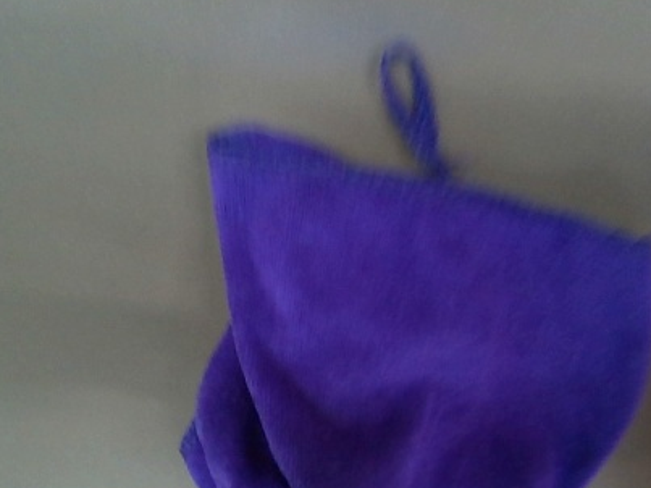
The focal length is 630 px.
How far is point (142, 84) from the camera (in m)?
0.193
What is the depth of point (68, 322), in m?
0.233
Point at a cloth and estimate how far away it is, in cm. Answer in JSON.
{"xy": [427, 372], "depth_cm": 21.1}
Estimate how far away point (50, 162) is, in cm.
20.5
